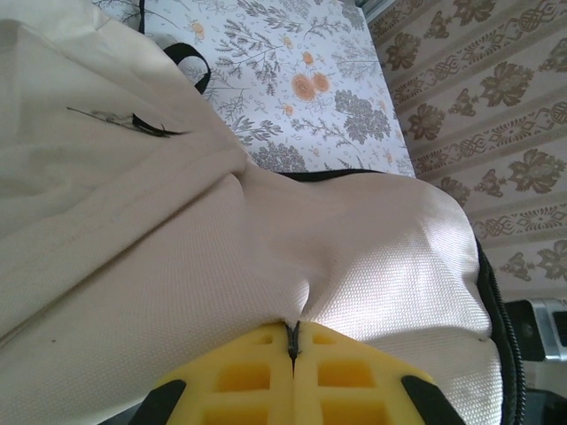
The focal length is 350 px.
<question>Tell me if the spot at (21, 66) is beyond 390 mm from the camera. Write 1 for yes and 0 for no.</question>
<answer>0</answer>
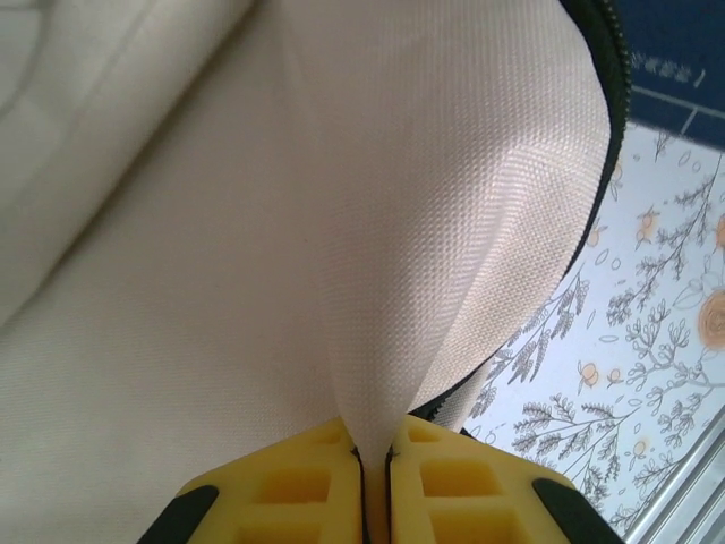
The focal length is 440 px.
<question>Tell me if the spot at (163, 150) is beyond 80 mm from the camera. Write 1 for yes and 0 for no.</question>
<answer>1</answer>
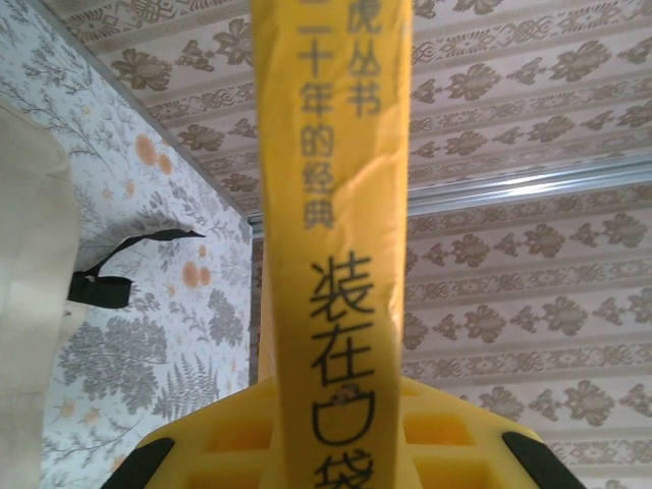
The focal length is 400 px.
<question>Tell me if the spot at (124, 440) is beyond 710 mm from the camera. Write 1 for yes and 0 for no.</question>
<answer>0</answer>
